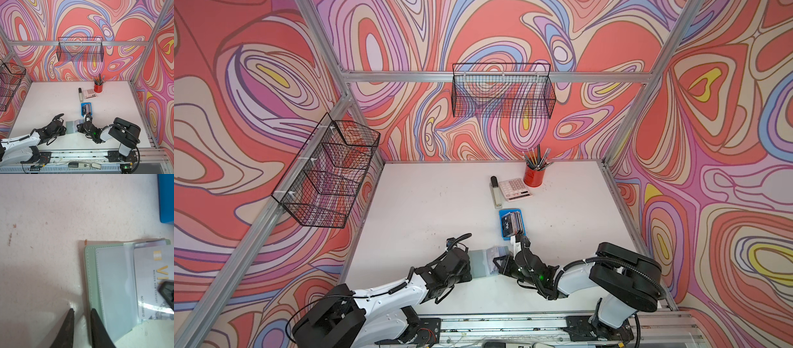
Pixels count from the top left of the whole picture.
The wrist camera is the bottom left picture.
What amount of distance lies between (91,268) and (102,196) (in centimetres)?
8.1

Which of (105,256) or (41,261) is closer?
(41,261)

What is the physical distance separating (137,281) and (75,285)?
0.268ft

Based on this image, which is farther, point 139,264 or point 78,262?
point 139,264

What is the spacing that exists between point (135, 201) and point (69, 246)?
0.116 metres

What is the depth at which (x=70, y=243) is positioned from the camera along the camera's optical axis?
0.098 metres

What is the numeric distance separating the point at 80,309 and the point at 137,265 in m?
0.087

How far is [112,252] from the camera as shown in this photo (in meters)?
0.112

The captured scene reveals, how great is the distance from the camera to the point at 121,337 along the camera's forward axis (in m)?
0.121

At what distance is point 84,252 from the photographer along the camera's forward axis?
100 mm

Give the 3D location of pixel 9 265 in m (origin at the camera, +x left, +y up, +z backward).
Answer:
(0.063, -0.003, -0.076)

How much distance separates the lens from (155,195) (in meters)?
0.162

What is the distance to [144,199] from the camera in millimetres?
148

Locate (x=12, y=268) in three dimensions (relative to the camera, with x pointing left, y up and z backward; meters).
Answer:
(0.061, -0.006, -0.077)

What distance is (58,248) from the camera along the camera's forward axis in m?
0.093

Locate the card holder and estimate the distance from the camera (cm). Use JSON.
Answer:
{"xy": [112, 279], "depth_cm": 11.2}

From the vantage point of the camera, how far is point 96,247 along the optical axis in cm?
10.4
